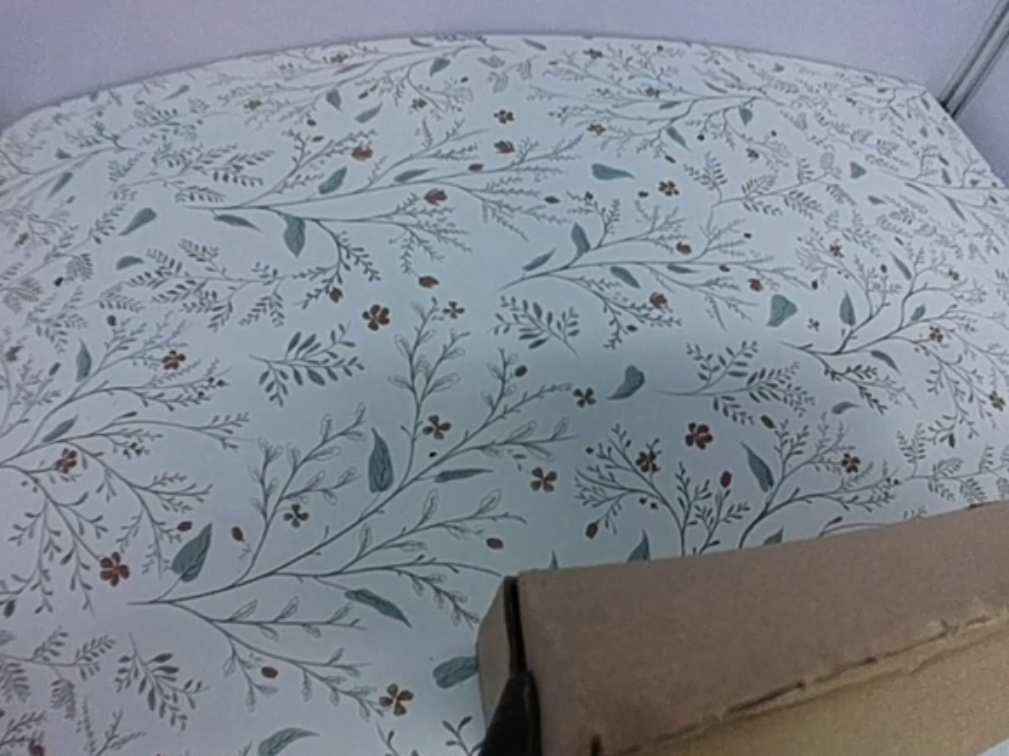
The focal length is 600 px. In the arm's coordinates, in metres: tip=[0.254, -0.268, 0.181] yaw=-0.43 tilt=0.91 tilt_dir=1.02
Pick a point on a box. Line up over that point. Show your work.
Box: pixel (880, 704)
Where the gripper would land: (545, 699)
Error right in the image ≈ 0.070 m
Error up in the image ≈ -0.008 m
Image right, in the arm's axes = (cos(yaw), sin(yaw)) = (cos(-0.43), sin(-0.43)) = (0.909, -0.417)
Image up, in the arm's axes = (-sin(yaw), cos(yaw)) = (0.417, 0.909)
Move = error right × image right + error up × image up = 0.070 × (0.909, -0.417) + (-0.008) × (0.417, 0.909) = (0.060, -0.036) m
Goal = tip + move = (0.254, -0.268) + (0.060, -0.036) = (0.314, -0.304) m
Distance to move = √(0.060² + (-0.036)²) = 0.070 m
Lined up to begin with (within 0.02 m)? 0.070 ≥ 0.02, so no
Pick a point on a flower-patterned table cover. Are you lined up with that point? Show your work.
Flower-patterned table cover: pixel (372, 330)
Where the gripper would land: (545, 699)
Error right in the image ≈ -0.072 m
Error up in the image ≈ 0.188 m
Image right, in the arm's axes = (cos(yaw), sin(yaw)) = (cos(-0.43), sin(-0.43)) = (0.909, -0.417)
Image up, in the arm's axes = (-sin(yaw), cos(yaw)) = (0.417, 0.909)
Move = error right × image right + error up × image up = -0.072 × (0.909, -0.417) + 0.188 × (0.417, 0.909) = (0.013, 0.201) m
Goal = tip + move = (0.254, -0.268) + (0.013, 0.201) = (0.267, -0.067) m
Distance to move = √(0.013² + 0.201²) = 0.201 m
Lined up (within 0.02 m)? 0.201 ≥ 0.02, so no
